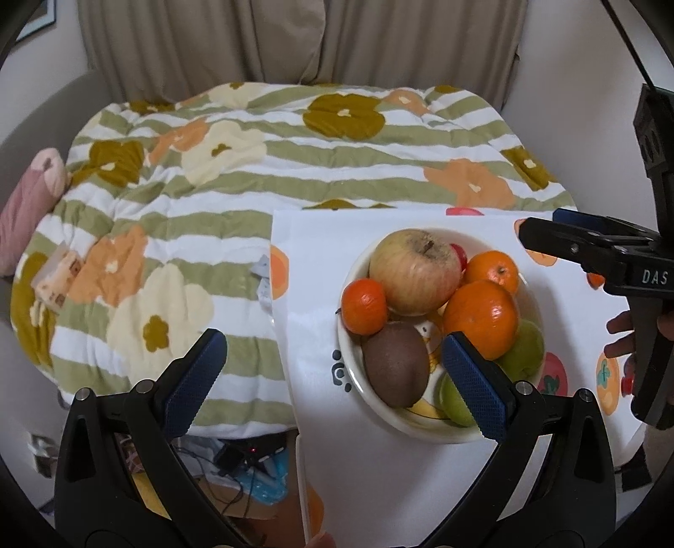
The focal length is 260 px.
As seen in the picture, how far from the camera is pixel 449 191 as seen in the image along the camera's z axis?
59.4 cm

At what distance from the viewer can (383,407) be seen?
151mm

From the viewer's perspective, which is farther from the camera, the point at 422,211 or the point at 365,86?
the point at 365,86

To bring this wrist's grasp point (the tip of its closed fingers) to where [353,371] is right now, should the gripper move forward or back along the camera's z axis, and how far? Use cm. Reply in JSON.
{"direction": "forward", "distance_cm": 3.4}

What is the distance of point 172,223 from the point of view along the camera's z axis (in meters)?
0.532

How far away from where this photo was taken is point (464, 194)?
23.47 inches

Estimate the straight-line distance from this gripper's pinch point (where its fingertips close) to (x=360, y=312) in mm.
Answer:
39

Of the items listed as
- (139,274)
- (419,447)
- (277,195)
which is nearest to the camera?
(419,447)

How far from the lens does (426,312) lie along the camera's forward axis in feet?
0.606

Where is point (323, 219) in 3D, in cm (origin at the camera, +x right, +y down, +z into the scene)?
(-1.3, -4.4, 29.8)

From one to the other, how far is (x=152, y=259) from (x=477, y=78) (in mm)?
1597

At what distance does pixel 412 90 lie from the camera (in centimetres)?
97.9

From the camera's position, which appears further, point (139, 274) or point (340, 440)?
point (139, 274)

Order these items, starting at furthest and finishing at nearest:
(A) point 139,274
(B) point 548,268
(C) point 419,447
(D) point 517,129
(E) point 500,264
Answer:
(D) point 517,129 > (A) point 139,274 > (B) point 548,268 > (E) point 500,264 > (C) point 419,447

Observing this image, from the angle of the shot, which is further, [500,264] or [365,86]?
[365,86]

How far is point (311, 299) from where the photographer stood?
230mm

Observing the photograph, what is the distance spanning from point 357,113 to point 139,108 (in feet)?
3.141

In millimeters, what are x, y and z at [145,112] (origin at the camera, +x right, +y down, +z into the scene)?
(-829, -639, 772)

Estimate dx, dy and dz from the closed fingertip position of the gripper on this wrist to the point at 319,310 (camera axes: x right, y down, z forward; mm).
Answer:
(-13, 11, 94)

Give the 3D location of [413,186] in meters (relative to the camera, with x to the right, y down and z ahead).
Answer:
(0.190, -0.171, 0.590)

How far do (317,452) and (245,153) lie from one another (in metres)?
0.678

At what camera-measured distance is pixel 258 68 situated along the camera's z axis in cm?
86.5

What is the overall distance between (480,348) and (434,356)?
0.184 ft

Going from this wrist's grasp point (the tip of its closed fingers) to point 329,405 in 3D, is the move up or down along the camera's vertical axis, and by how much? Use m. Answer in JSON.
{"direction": "down", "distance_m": 0.078}

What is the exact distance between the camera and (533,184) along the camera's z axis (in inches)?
26.33

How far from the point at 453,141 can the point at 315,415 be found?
2.684ft

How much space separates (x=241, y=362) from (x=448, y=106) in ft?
3.782
